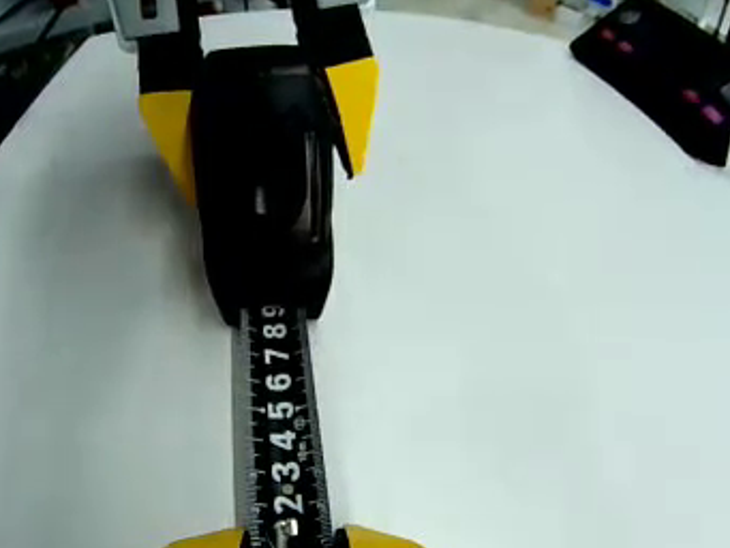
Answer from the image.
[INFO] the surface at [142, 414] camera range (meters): 0.136
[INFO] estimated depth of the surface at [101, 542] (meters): 0.104
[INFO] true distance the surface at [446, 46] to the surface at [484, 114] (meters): 0.147
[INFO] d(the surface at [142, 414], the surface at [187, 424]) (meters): 0.017
